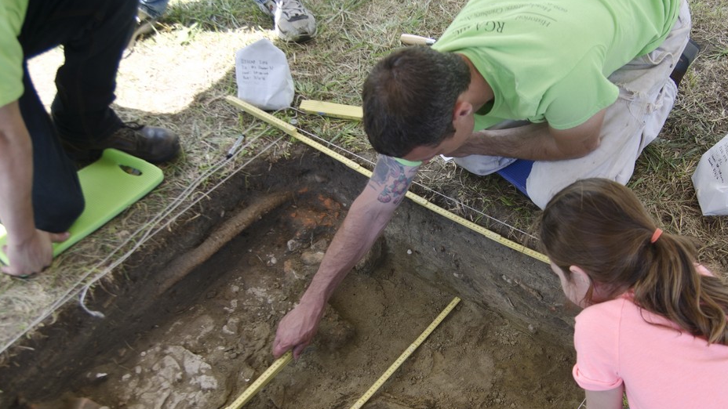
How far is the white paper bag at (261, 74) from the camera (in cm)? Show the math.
Opposite edges: (265, 38), (265, 110)
Physical size ≈ 28.7 cm
Size in pixels = 110 - 38 = 72 px
Focal length ≈ 720 px
Distance from the camera = focal length · physical size / size in pixels = 720 · 28.7 / 72 = 287.0 cm
